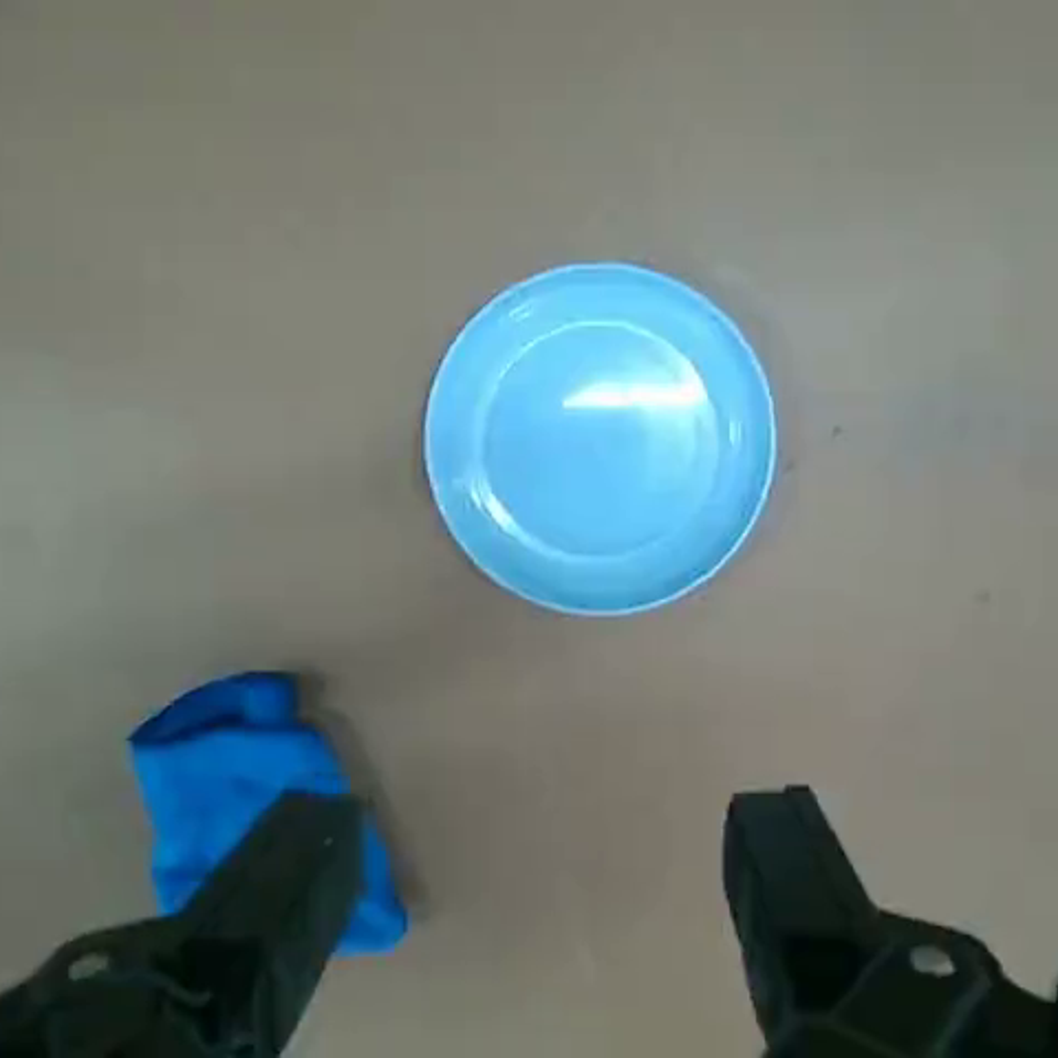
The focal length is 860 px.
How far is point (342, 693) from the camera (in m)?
0.524
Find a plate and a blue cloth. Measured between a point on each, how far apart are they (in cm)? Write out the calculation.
Plate: at (600, 408), depth: about 49.5 cm
Blue cloth: at (228, 748), depth: about 49.1 cm
Gap in the image plane: about 29.1 cm
Depth gap = 49.5 - 49.1 = 0.4 cm
Straight-line distance = sqrt(gap in the image plane^2 + depth gap^2) = sqrt(29.1^2 + 0.4^2) = 29.1 cm
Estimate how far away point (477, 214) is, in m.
0.483
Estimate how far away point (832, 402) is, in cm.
50.3
